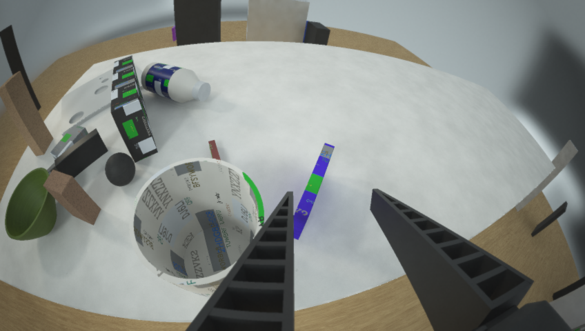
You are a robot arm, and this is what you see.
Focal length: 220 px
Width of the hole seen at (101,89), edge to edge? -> Approximately 1.4 inches.
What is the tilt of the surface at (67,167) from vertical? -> Approximately 0 degrees.
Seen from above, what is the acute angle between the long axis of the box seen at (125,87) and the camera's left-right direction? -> Approximately 52 degrees.
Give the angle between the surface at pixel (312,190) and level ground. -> Approximately 0 degrees.
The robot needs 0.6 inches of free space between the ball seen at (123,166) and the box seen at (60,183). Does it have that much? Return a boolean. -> True
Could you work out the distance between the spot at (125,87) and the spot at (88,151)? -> Approximately 4.2 inches.
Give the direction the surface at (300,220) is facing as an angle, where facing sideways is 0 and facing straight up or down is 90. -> Approximately 0 degrees.
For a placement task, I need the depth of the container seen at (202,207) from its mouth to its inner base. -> Approximately 3.6 inches.
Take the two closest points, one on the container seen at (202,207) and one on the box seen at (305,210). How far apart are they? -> Approximately 1.2 inches.
